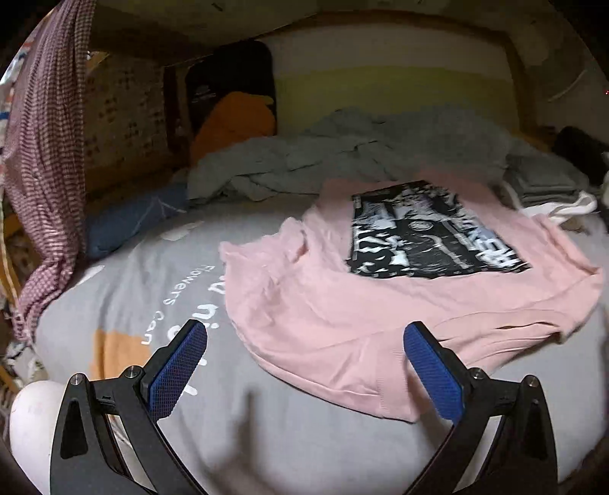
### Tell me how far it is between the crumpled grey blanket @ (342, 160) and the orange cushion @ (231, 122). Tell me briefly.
Somewhere around 610 millimeters.

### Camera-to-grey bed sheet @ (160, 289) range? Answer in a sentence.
Its depth is about 253 millimeters.

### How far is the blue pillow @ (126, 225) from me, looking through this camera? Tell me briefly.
478 millimeters, roughly.

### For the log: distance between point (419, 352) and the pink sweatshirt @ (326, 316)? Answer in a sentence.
That's roughly 105 millimeters.

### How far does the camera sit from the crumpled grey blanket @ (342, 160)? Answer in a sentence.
The camera is 671 millimeters from the crumpled grey blanket @ (342, 160).

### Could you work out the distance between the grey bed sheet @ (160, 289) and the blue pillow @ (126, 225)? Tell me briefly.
Just about 380 millimeters.

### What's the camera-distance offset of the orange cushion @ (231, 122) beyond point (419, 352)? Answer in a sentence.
I'd say 833 millimeters.

